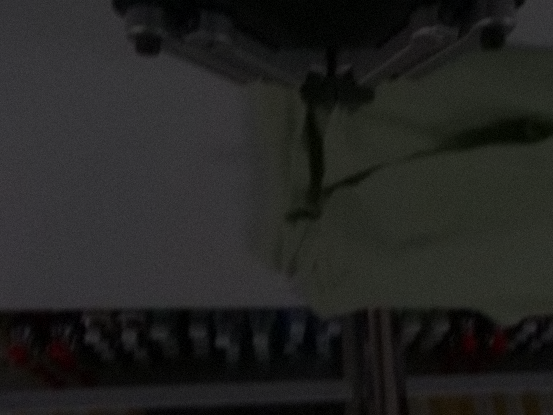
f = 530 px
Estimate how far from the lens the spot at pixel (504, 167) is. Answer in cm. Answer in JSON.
{"estimate_cm": 28.8}
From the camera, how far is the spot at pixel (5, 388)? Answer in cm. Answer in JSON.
{"estimate_cm": 138.1}
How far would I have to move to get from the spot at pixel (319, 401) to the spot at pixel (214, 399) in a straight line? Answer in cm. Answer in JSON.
{"estimate_cm": 21.1}
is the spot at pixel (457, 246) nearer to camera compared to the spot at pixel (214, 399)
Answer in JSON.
{"estimate": true}
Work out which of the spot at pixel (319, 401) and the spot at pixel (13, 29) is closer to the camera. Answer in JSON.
{"estimate": "spot at pixel (13, 29)"}
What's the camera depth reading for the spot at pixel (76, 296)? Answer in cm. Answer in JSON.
{"estimate_cm": 44.8}
